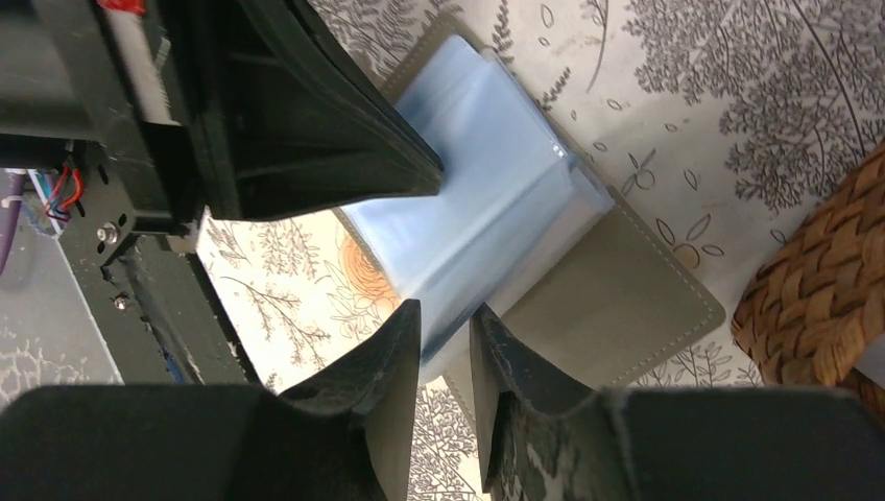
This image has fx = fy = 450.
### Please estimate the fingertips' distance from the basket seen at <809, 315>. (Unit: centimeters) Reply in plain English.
It's 9.6 centimetres.

